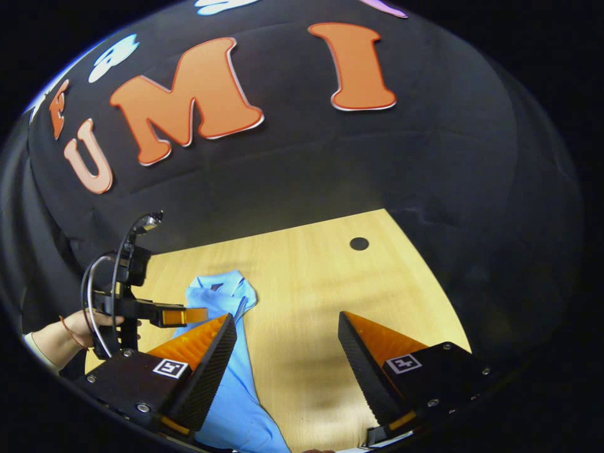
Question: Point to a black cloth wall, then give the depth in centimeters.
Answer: (286, 170), 50.3 centimeters

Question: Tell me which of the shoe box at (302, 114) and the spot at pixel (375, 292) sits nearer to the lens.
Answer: I don't see a shoe box.

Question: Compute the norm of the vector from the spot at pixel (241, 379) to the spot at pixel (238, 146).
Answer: ~57.7 centimeters

